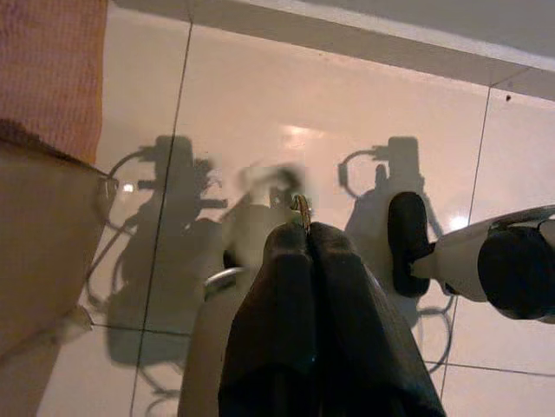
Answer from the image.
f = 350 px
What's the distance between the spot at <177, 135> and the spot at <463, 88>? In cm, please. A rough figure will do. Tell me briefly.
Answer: About 55 centimetres, straight-line.
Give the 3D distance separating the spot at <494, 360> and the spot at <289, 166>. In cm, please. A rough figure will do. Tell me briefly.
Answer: Roughly 57 centimetres.
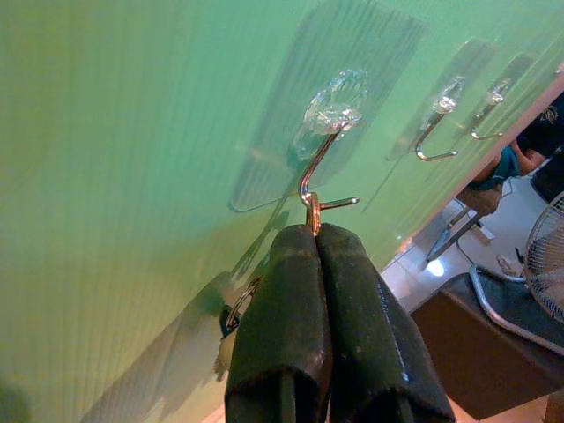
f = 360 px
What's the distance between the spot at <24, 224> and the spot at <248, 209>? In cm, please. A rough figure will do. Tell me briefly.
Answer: About 5 centimetres, straight-line.
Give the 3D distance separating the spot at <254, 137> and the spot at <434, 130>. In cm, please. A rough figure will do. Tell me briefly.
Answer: Roughly 13 centimetres.
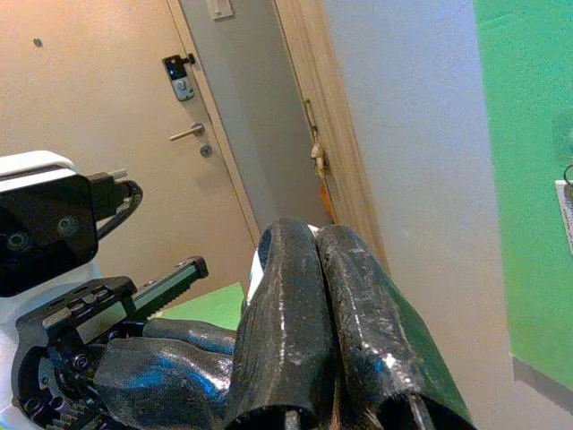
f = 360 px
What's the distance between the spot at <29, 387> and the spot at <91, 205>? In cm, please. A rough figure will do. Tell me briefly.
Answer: About 7 centimetres, straight-line.
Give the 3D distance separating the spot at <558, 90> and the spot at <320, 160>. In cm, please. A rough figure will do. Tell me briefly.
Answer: Roughly 79 centimetres.
